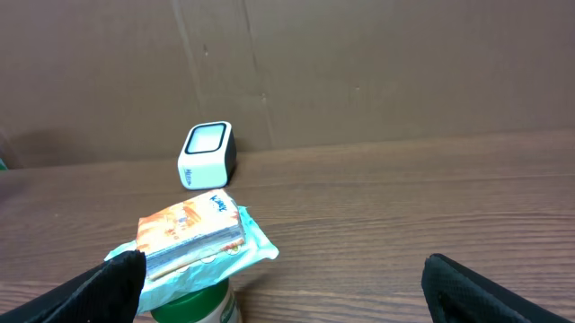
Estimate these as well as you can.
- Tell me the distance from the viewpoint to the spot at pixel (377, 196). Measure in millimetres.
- Around 424 mm
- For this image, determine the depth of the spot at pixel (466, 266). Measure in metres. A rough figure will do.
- Around 0.29 m
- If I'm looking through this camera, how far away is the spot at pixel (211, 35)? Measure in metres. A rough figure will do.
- Around 0.56 m
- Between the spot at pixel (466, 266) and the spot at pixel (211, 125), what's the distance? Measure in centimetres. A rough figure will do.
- Around 47 cm
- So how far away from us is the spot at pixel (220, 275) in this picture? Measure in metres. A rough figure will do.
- Around 0.22 m
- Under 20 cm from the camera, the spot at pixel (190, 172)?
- No
